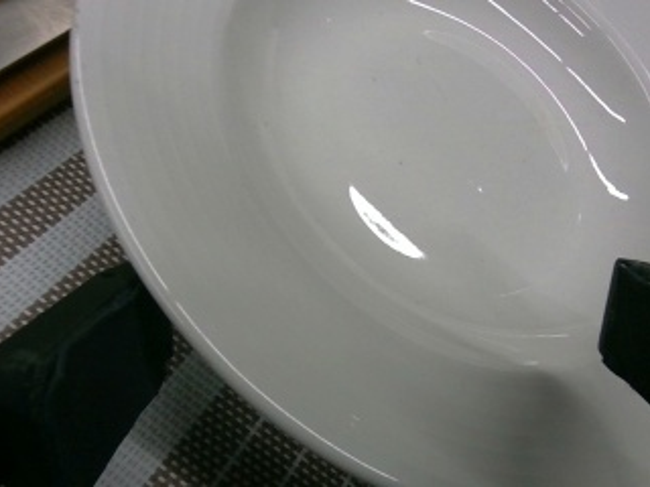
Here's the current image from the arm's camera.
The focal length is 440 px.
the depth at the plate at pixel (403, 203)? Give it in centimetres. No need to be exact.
Approx. 13 cm
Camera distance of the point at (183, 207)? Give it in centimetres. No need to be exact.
Approx. 9 cm
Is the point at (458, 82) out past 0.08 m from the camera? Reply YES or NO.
YES
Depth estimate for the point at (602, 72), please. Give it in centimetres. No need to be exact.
Approx. 16 cm
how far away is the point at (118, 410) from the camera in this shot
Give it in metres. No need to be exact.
Approx. 0.07 m
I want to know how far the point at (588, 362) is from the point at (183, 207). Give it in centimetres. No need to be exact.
Approx. 10 cm
